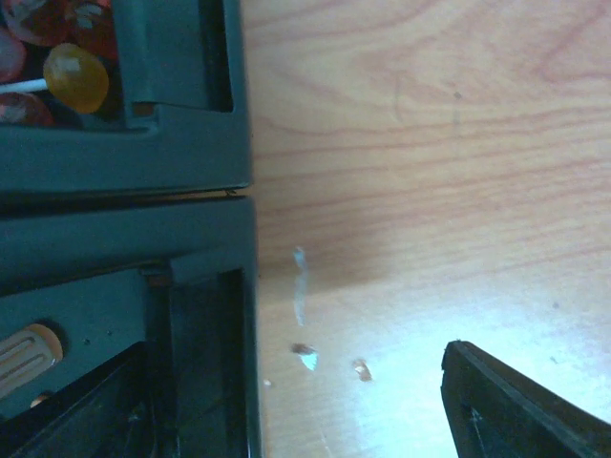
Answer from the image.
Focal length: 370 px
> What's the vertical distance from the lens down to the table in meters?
0.111 metres.
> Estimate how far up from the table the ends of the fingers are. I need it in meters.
0.023 metres.
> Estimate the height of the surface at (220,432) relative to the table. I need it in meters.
0.034 metres.
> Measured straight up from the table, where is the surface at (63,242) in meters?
0.054 metres.
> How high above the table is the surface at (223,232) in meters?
0.034 metres.
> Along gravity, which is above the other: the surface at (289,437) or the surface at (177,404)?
The surface at (177,404).
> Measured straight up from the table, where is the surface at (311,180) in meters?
0.000 metres.
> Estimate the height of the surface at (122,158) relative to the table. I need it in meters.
0.048 metres.
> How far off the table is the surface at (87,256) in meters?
0.052 metres.
